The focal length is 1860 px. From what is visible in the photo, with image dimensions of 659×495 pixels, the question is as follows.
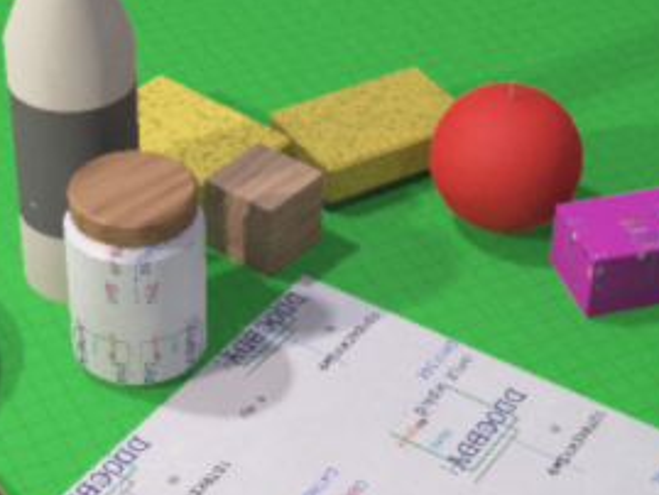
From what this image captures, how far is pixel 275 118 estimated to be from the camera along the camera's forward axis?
3.347ft

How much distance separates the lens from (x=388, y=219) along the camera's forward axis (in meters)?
0.999

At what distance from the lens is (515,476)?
2.781 ft

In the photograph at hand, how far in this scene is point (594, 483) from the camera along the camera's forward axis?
2.772 ft

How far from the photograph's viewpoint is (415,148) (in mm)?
1009

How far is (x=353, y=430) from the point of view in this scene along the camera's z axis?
870 mm

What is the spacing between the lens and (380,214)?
1002 mm
